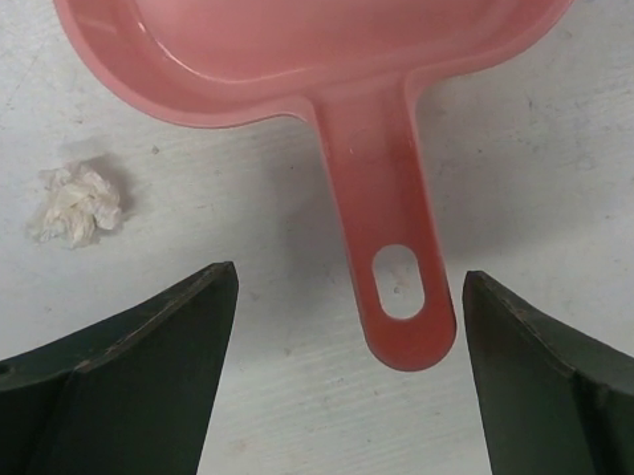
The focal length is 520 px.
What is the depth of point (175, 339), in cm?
10.7
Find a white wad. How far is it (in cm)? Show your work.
Location: (77, 203)
Opposite edges: (70, 245), (86, 165)
Apparent size = sqrt((86 - 70)^2 + (245 - 165)^2) = 82 px
True size: about 2.7 cm
Depth = focal length * true size / apparent size = 520 * 2.7 / 82 = 17.1 cm
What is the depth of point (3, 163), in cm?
17.1
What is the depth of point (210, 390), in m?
0.13
